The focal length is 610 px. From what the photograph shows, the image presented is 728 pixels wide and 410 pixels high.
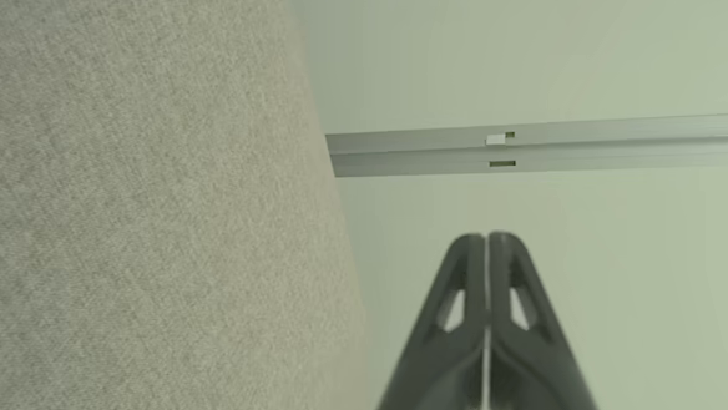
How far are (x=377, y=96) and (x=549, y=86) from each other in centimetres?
20.5

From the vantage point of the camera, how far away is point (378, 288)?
2.911 feet

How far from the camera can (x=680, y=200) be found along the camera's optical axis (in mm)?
705

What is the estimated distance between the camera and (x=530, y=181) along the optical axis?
2.450ft

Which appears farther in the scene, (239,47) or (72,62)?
(239,47)

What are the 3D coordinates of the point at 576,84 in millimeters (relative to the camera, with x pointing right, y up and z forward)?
(240, 137, 674)

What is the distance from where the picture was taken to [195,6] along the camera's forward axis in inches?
10.92

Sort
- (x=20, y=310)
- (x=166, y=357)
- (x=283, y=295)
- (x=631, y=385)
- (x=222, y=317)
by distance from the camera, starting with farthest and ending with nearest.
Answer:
(x=631, y=385), (x=283, y=295), (x=222, y=317), (x=166, y=357), (x=20, y=310)

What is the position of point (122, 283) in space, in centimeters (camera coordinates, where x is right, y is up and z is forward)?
(-8.1, -2.7, 22.3)

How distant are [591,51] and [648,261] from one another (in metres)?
0.292

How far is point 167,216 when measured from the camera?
0.248m

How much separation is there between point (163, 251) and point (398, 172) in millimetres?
557

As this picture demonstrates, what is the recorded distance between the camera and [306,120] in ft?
1.294

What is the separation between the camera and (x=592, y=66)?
25.87 inches

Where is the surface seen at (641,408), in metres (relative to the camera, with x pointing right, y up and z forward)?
(0.418, -0.310, 0.872)

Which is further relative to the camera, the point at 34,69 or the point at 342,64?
the point at 342,64

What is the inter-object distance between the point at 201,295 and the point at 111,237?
0.060 m

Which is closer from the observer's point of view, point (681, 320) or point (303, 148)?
point (303, 148)

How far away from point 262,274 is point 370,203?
505 millimetres

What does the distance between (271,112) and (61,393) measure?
186mm

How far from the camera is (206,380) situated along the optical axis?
26.8 centimetres

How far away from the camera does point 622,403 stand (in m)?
0.876

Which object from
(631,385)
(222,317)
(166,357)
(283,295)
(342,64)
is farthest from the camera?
(631,385)
